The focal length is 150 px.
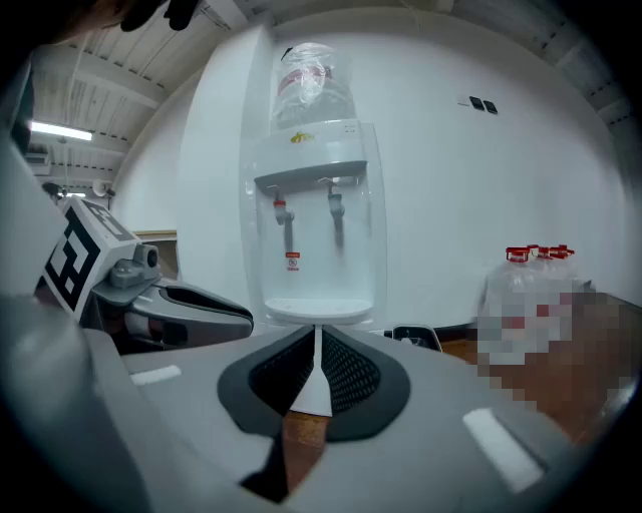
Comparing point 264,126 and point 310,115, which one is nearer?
point 310,115

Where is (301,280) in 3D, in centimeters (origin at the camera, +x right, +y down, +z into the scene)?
(-4.5, 6.0, 33.3)

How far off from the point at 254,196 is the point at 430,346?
73.9cm

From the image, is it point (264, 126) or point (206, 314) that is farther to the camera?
point (264, 126)

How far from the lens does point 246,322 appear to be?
11.2 centimetres

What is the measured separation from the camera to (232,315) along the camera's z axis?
11.5 cm

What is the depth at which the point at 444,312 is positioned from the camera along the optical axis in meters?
0.574

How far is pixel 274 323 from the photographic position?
324 mm

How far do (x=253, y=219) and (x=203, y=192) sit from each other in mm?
533

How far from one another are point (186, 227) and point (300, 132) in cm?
76.1

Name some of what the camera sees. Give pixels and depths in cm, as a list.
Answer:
- dispenser (316, 221): 31.3 cm

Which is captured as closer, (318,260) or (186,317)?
(186,317)

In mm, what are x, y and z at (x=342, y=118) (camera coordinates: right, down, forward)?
(55, -350, 314)

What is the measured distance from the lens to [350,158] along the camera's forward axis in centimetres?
25.2

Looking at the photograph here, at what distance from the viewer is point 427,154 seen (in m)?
0.503

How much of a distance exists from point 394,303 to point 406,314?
0.084 metres

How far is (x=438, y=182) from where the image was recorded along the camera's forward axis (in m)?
0.514

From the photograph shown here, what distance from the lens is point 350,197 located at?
11.47 inches
